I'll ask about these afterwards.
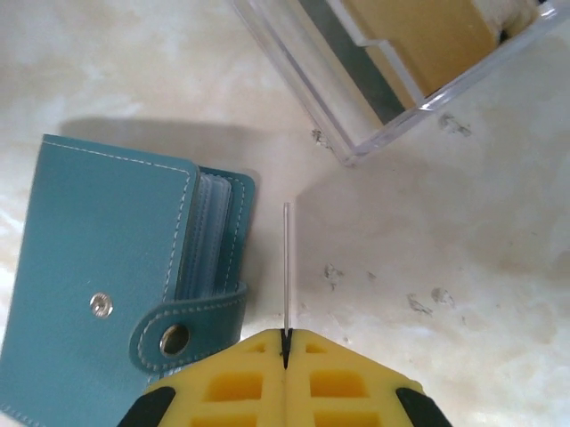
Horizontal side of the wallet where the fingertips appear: right
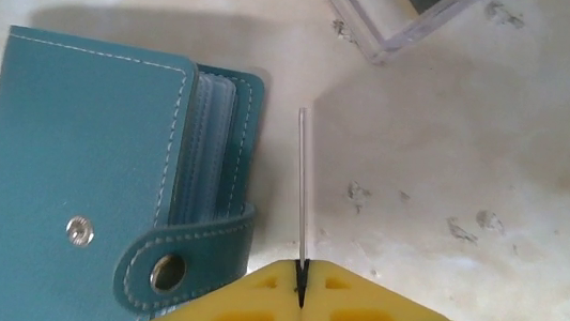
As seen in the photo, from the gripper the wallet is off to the left.
